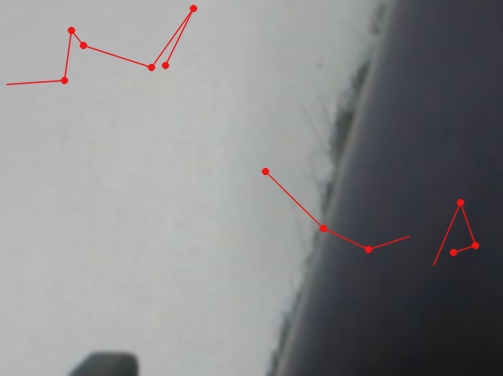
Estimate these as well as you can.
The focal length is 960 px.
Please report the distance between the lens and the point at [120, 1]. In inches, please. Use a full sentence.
The scene depth at the point at [120, 1] is 8.5 in.
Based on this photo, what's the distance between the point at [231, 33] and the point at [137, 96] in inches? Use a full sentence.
Measured in 3D, the distance from the point at [231, 33] to the point at [137, 96] is 1.0 in.
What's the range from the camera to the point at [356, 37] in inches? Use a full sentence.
Seen from the camera, the point at [356, 37] lies at a depth of 8.2 in.
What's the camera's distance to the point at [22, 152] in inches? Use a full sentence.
The scene depth at the point at [22, 152] is 8.9 in.
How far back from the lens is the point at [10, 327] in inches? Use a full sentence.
Seen from the camera, the point at [10, 327] lies at a depth of 9.2 in.
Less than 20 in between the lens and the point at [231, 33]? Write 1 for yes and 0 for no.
1
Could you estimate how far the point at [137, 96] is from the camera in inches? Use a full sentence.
The range from the camera to the point at [137, 96] is 8.6 in.
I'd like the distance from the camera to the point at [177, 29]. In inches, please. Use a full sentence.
From the lens, the point at [177, 29] is about 8.5 in away.
